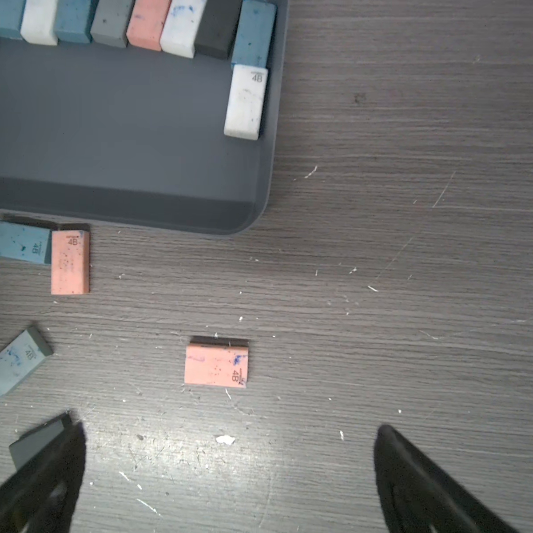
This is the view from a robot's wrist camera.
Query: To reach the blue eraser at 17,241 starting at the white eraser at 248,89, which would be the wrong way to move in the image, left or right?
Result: Right.
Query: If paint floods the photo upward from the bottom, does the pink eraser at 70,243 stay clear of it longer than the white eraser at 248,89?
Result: No.
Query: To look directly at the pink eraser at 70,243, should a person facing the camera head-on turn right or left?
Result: Right.
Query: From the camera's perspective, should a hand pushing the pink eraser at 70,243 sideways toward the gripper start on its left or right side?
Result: Left.
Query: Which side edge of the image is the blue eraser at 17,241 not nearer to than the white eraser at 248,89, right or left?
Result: Right.
